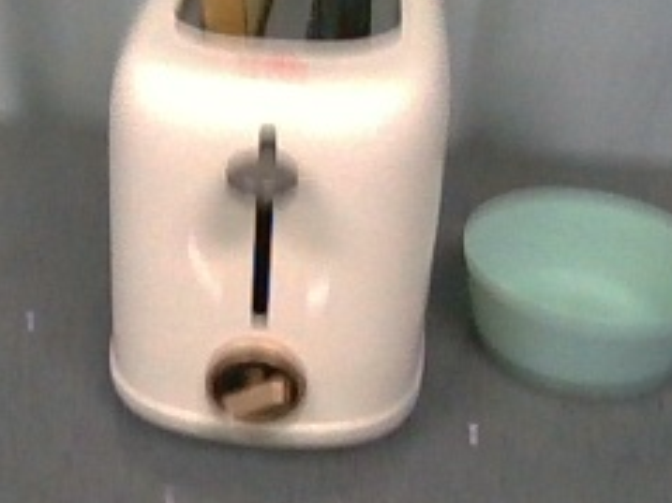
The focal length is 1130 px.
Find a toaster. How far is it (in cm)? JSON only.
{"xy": [279, 155], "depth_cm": 38.0}
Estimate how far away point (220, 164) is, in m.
0.39
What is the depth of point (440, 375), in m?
0.52
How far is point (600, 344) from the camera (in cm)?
48.1
